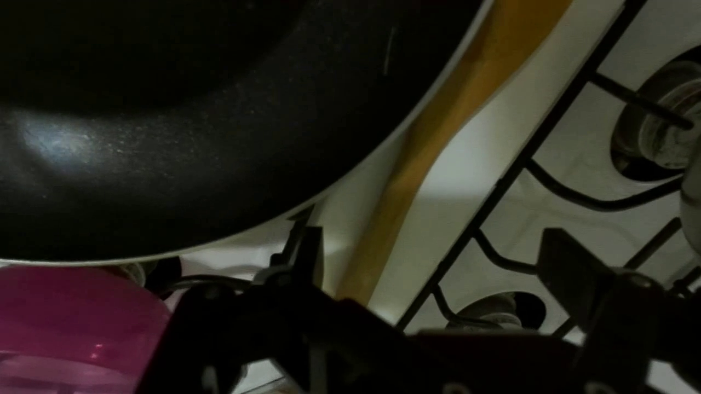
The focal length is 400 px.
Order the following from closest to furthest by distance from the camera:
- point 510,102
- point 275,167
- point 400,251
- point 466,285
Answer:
point 275,167 → point 510,102 → point 400,251 → point 466,285

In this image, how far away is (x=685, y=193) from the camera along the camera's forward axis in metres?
0.20

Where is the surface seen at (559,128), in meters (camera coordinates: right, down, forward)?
(0.128, -0.043, 0.249)

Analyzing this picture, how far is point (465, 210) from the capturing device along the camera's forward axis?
0.848 ft

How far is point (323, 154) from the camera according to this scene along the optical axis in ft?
0.47

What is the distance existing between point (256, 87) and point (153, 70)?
3.9cm

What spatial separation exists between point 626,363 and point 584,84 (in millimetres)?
183

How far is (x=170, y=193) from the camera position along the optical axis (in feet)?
0.51

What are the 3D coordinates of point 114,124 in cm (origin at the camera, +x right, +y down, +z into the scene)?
(-9.5, -2.9, 16.0)

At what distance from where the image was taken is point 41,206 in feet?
0.49

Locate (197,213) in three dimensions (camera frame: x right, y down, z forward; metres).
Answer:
(-0.058, 0.006, 0.151)

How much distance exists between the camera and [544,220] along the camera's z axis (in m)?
0.29

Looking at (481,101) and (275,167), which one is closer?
(275,167)

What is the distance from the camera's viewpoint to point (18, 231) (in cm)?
14.4

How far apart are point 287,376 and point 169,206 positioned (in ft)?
0.27

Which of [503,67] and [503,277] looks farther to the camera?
[503,277]

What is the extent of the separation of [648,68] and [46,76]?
0.993 ft

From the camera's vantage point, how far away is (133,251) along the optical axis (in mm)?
144

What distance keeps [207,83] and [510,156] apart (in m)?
0.17

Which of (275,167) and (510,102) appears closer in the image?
(275,167)

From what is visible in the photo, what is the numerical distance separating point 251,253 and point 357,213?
3.15 inches

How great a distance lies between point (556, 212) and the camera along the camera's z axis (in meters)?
0.29

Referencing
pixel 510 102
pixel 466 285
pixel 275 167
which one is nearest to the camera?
pixel 275 167
